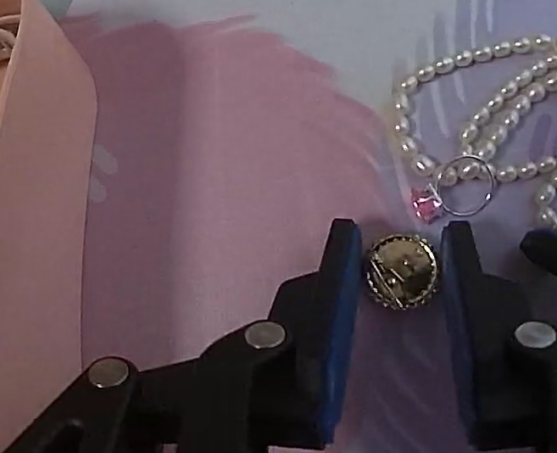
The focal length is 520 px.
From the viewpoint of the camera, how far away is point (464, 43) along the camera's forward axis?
0.468ft

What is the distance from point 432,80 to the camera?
0.142 metres

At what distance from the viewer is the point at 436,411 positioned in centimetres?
12.6

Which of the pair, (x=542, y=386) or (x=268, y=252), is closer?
(x=542, y=386)

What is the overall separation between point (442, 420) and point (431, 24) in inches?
4.56

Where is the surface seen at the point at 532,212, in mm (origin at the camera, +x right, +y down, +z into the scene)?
(68, -2, 130)

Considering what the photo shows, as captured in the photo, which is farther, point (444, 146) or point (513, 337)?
point (444, 146)

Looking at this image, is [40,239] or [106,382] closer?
[106,382]

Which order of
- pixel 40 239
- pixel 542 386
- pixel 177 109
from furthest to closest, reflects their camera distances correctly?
1. pixel 177 109
2. pixel 40 239
3. pixel 542 386

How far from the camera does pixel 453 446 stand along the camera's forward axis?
0.404 ft

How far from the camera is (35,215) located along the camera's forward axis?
120mm

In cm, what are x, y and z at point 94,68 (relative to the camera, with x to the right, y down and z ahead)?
(-6.2, -4.7, 15.9)

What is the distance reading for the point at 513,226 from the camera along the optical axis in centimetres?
13.1

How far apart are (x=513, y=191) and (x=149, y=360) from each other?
0.110 m

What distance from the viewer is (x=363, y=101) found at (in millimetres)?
144

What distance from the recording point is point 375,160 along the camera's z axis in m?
0.140

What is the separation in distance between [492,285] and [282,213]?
0.211 feet

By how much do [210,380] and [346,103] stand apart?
0.096 m

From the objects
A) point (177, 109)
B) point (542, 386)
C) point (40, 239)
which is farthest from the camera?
point (177, 109)

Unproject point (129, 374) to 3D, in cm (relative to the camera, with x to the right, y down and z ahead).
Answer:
(-2.4, 2.4, 7.7)

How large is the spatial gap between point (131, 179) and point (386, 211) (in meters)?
0.073

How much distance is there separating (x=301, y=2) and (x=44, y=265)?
0.359ft

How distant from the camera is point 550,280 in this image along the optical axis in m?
0.126
